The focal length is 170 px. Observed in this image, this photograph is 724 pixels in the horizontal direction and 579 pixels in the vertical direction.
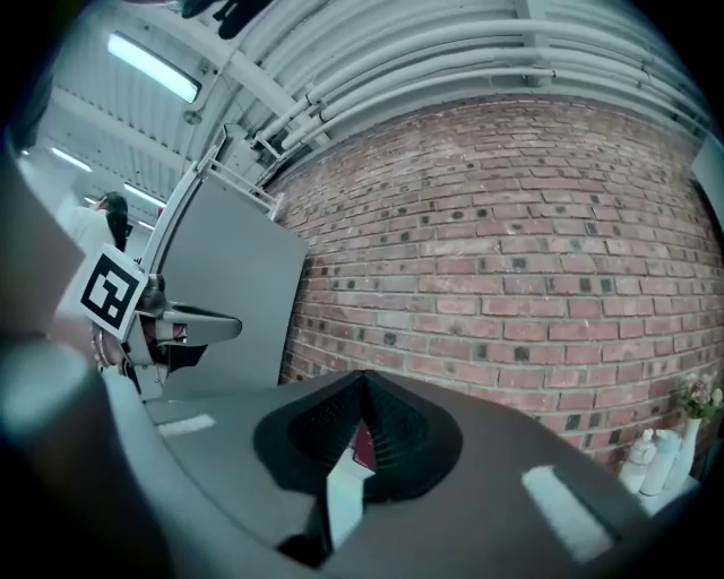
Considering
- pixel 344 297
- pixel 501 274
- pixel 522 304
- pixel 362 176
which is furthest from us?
pixel 362 176

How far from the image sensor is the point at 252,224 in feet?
1.717

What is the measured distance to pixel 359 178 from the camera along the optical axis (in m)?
0.830

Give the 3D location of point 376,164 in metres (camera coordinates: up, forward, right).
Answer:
(0.643, 0.792, 0.062)

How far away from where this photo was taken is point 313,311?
708 millimetres

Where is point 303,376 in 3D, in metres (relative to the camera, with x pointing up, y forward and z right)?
(-0.373, 0.638, -0.251)

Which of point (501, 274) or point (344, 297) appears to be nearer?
point (501, 274)

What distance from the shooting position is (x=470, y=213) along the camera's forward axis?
0.476 m

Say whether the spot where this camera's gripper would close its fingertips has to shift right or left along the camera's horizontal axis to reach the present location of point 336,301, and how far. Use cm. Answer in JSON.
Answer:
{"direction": "left", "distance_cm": 10.2}

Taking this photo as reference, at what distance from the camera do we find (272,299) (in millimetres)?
607

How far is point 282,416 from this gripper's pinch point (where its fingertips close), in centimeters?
6.6

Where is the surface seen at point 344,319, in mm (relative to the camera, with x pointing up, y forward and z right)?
(-123, 614, -73)

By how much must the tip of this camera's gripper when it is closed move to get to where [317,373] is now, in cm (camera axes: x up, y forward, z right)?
(-28.7, 49.9, -17.5)

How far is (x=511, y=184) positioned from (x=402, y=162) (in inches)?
19.34

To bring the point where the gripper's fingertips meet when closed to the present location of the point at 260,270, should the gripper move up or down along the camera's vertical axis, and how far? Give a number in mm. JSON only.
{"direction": "up", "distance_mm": 108}

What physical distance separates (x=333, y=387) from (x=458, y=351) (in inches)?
17.02

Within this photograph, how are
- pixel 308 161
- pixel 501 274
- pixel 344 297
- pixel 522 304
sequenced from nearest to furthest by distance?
pixel 522 304, pixel 501 274, pixel 344 297, pixel 308 161

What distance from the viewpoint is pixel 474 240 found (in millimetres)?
450

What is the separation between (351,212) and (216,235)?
1.847 feet

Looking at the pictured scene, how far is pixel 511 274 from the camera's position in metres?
0.373

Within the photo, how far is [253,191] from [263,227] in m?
0.902

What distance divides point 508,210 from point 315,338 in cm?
82.3

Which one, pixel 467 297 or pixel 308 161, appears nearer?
pixel 467 297

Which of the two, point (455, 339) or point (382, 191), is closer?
point (455, 339)

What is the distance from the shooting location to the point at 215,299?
42.9 centimetres

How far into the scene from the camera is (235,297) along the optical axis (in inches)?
19.21

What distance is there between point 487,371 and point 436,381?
0.438 ft
